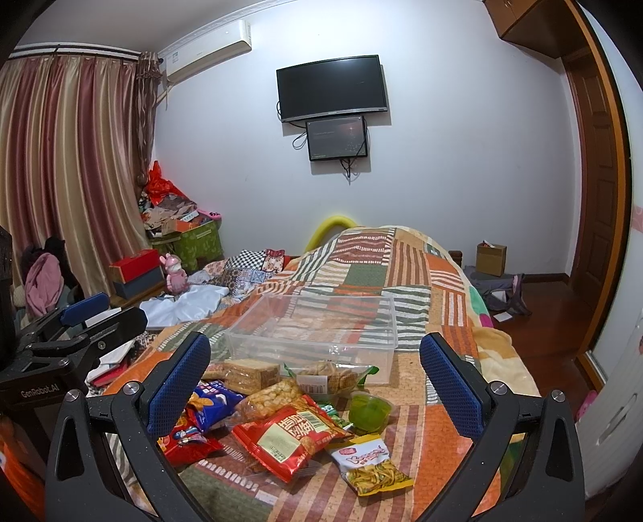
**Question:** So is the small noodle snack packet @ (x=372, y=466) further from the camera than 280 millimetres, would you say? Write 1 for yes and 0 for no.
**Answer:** 0

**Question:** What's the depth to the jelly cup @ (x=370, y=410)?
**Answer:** Its depth is about 24.6 centimetres.

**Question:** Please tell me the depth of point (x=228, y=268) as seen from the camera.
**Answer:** That's 127.2 centimetres.

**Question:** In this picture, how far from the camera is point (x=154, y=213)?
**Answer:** Point (x=154, y=213) sits about 173.9 centimetres away.

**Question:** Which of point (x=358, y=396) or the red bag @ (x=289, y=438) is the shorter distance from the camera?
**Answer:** The red bag @ (x=289, y=438) sits closer.

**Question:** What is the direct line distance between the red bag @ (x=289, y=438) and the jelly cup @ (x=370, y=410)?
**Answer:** My estimate is 10.4 centimetres.

